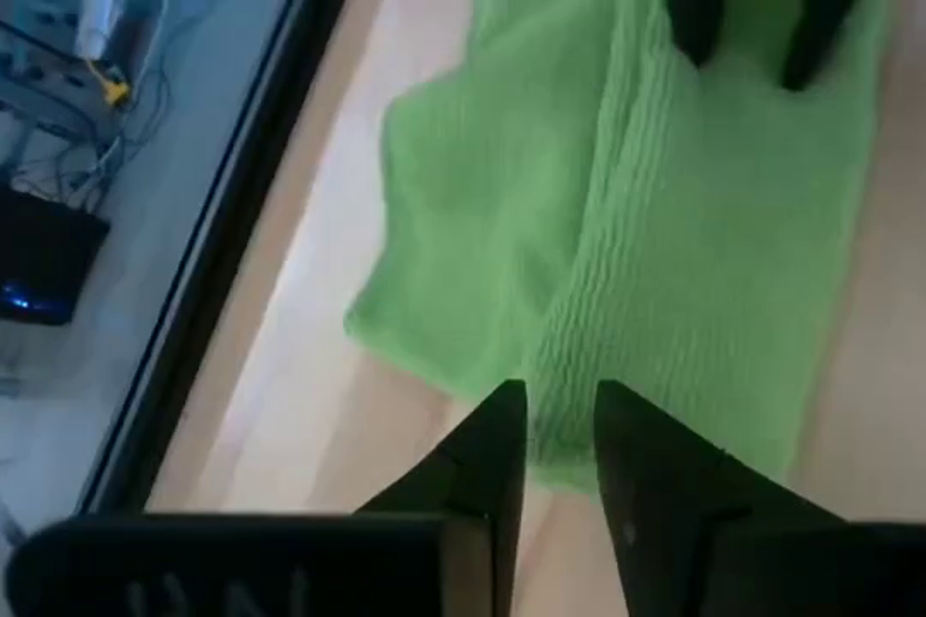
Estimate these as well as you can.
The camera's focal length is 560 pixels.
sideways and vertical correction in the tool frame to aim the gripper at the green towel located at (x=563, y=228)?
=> Right: 0.5 cm / up: 2.2 cm
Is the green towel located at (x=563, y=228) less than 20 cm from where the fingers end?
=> Yes
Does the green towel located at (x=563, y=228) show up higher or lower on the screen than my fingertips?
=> Higher
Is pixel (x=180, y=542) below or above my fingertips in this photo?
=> Below
